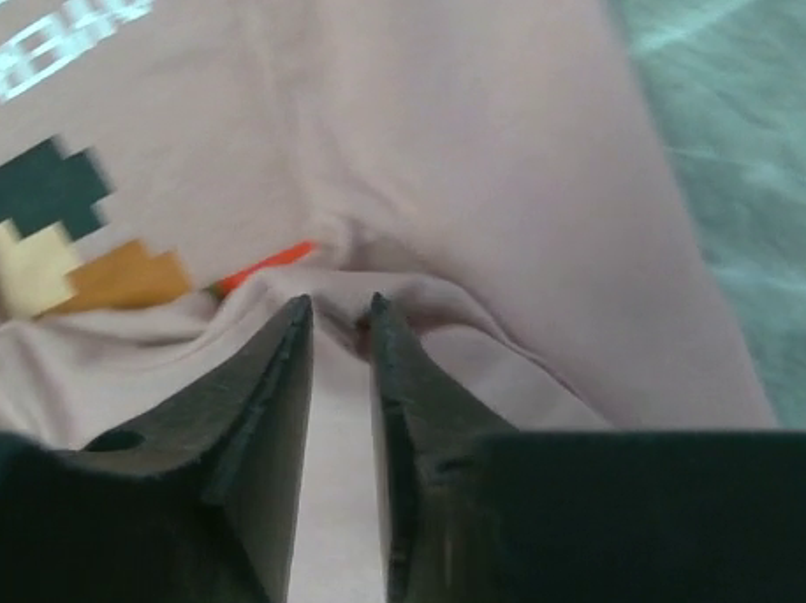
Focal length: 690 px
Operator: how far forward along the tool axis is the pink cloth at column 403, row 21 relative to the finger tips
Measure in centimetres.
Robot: 5.7 cm.
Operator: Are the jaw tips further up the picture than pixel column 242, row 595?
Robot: Yes.
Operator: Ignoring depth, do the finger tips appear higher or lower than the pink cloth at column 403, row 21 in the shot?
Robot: Lower.
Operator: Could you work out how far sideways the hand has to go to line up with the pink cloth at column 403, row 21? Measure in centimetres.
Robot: Right 1.4 cm.
